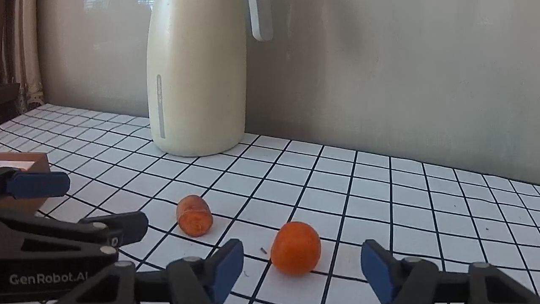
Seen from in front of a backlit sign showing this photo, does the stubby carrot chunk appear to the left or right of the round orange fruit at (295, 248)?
left

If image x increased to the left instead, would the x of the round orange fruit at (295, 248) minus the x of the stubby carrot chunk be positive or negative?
negative

